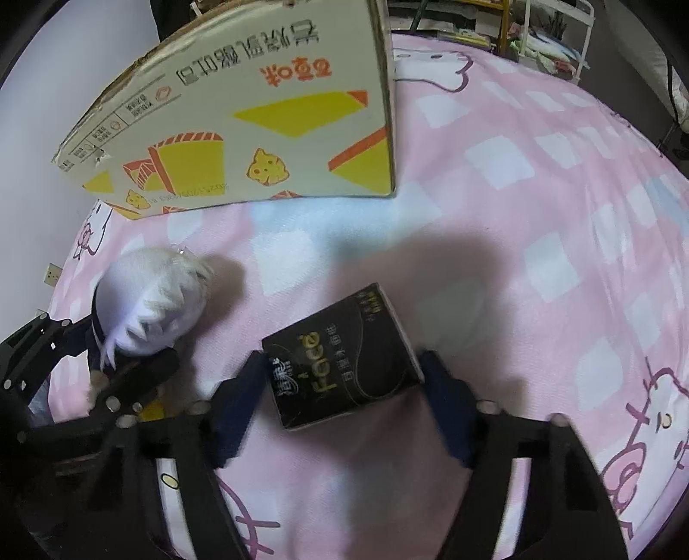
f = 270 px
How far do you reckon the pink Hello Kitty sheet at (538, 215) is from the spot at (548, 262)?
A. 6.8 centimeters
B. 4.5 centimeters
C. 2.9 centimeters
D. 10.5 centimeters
C.
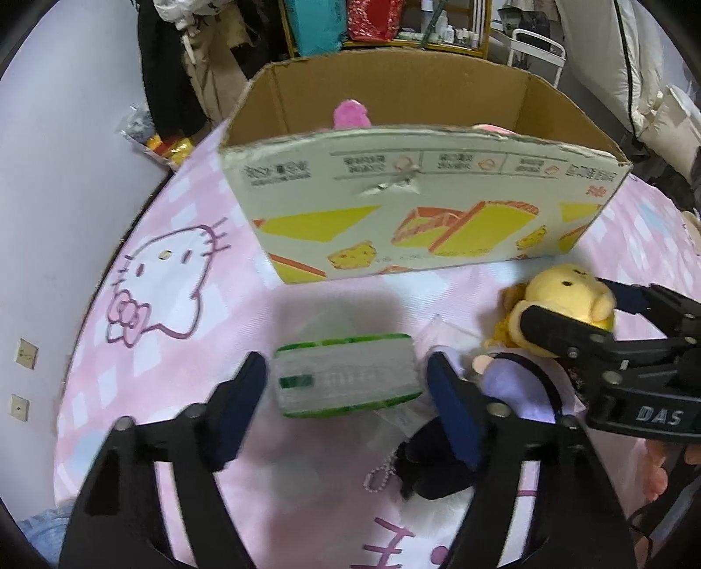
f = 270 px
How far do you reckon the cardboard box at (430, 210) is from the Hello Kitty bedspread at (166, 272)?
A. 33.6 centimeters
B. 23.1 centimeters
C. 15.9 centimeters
B.
